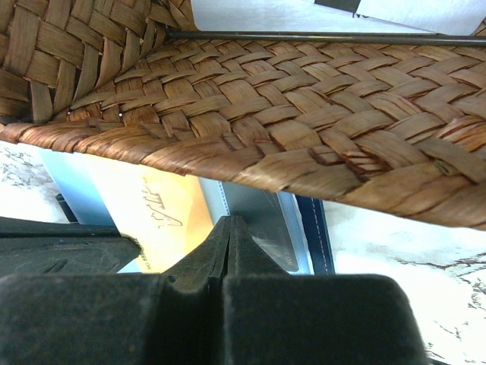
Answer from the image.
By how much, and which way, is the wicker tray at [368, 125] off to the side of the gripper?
Right by 30 millimetres
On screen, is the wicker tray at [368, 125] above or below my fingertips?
Above
